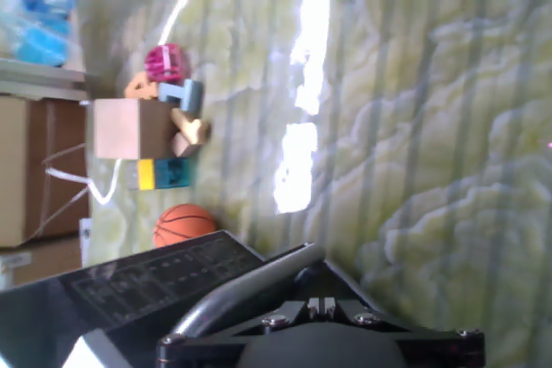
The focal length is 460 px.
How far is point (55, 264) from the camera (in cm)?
160.6
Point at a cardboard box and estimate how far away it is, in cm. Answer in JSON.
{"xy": [135, 129], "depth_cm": 46.6}
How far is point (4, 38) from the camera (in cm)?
145.6
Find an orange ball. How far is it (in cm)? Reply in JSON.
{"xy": [185, 223], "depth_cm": 46.0}
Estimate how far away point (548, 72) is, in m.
0.37
